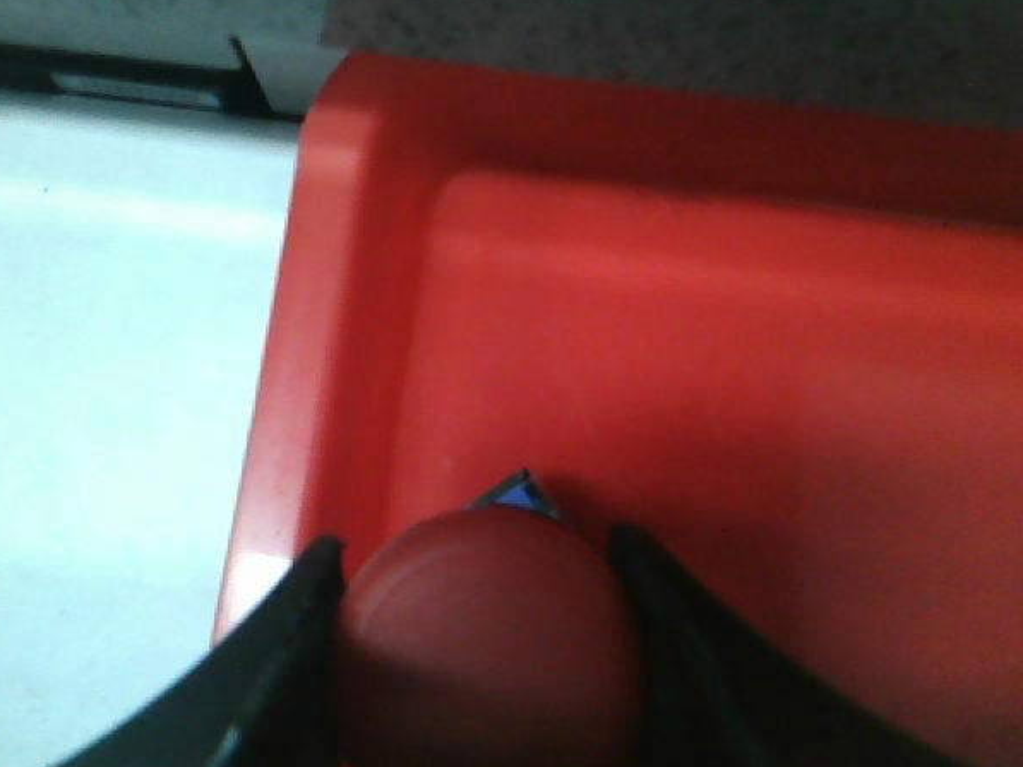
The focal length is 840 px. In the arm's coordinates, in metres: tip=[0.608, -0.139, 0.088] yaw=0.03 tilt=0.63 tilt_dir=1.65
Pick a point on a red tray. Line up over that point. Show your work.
Red tray: at (735, 317)
Going straight down, the gripper lands at: (485, 596)
Offset right in the picture ≈ 0.056 m
Offset up in the picture ≈ 0.059 m
Picture right, in the arm's axes = (cos(yaw), sin(yaw)) = (cos(0.03), sin(0.03)) = (1.000, 0.030)
Picture up, in the arm's axes = (-sin(yaw), cos(yaw)) = (-0.030, 1.000)
Move = offset right × picture right + offset up × picture up = 0.056 × (1.000, 0.030) + 0.059 × (-0.030, 1.000) = (0.054, 0.061) m
New position = tip + move = (0.608, -0.139) + (0.054, 0.061) = (0.662, -0.078) m
Length of the move = √(0.054² + 0.061²) = 0.081 m
Lined up already (within 0.02 m)? 0.081 ≥ 0.02, so no
